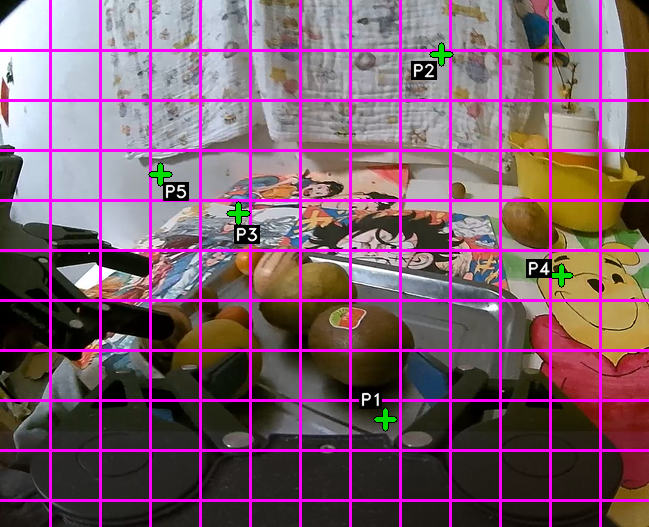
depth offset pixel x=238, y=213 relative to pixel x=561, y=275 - 24.4 cm
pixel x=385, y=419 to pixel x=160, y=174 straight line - 85.8 cm
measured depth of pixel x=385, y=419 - 17.0 cm
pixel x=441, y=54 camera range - 35.1 cm
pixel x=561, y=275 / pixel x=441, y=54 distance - 36.8 cm
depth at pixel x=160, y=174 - 73.5 cm
